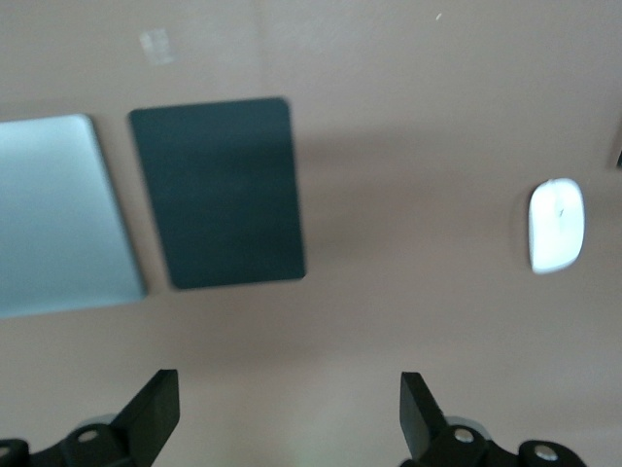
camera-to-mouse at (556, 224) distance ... 0.434 m
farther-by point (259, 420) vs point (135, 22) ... 0.201 m
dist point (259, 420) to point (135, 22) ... 0.512 m
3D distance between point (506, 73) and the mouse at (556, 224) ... 0.182 m
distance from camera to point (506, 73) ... 0.380 m
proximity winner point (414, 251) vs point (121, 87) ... point (121, 87)
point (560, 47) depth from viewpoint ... 0.373 m
